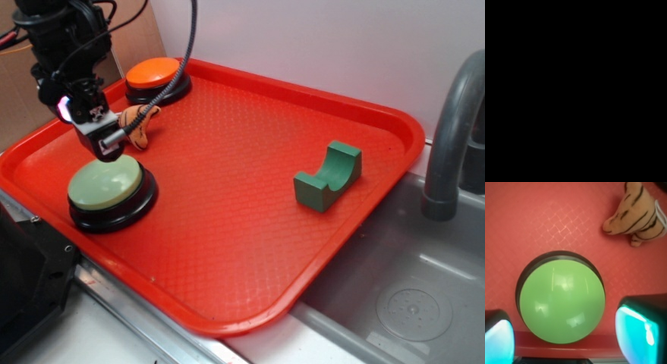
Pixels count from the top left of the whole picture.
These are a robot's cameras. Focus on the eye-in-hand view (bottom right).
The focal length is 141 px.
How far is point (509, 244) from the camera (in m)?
0.139
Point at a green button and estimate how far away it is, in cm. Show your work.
Pixel: (562, 300)
Edge pixels: (515, 297), (605, 297)
Size in the image = 605 - 515 = 90 px
True size: about 7.6 cm
Depth = focal length * true size / size in the image = 141 * 7.6 / 90 = 11.9 cm
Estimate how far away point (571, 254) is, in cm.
13.0
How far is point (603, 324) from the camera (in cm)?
15.4
